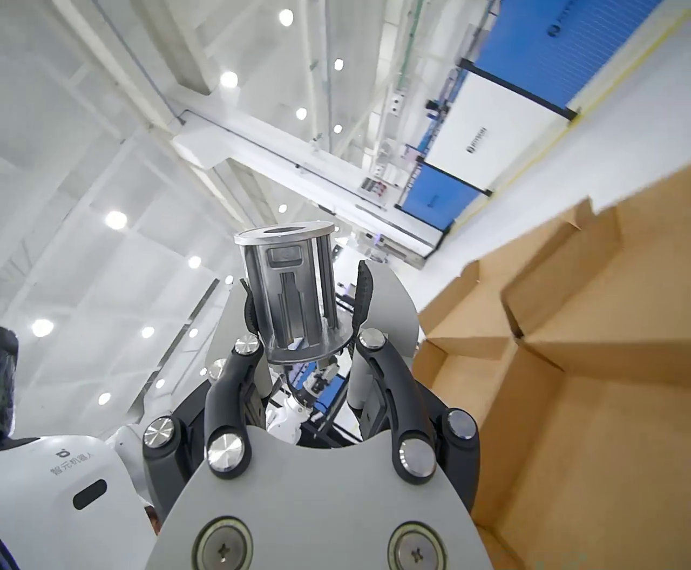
Query: Tell me the distance from the camera to the metal cylinder @ (288, 285). (in cm) Roughly is fine.
Result: 11
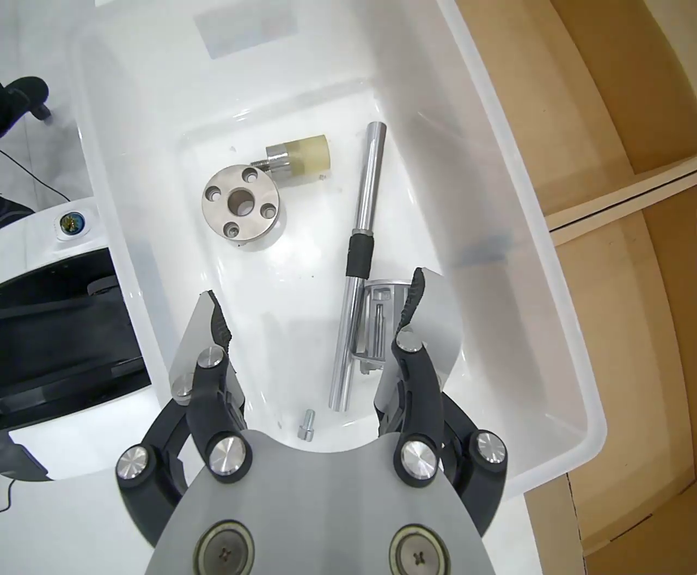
Query: Tell me the distance from the camera to the small bolt @ (306, 424). (in cm) Roughly is fine.
Result: 21
